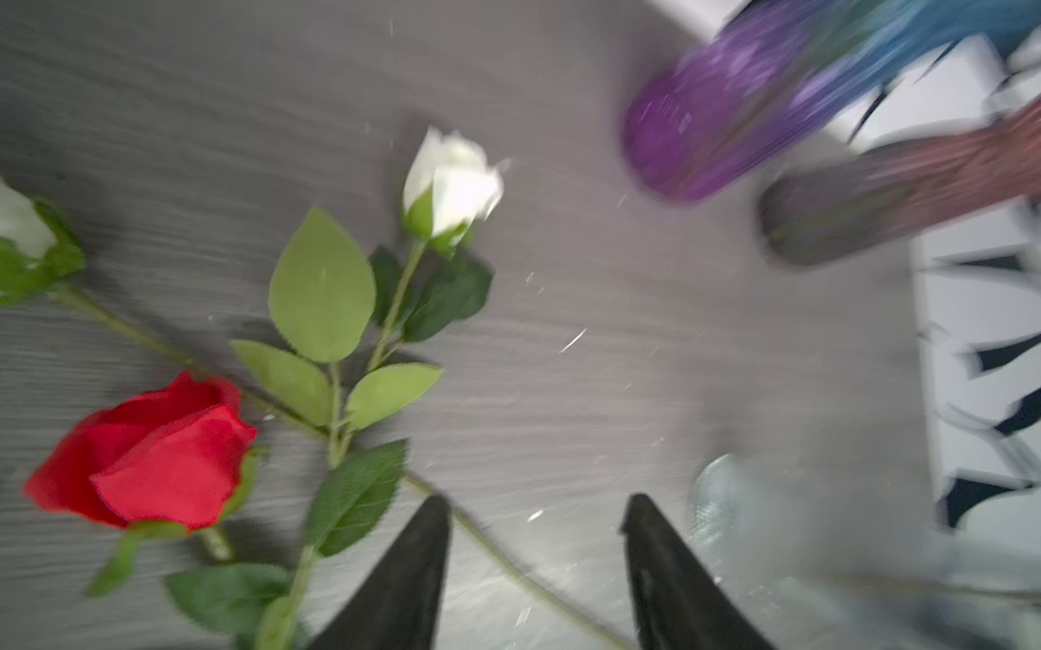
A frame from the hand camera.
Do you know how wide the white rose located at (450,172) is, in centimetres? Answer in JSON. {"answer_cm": 5.3}
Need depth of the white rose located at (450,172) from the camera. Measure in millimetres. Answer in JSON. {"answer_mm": 198}
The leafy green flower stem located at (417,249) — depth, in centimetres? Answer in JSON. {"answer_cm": 21.5}
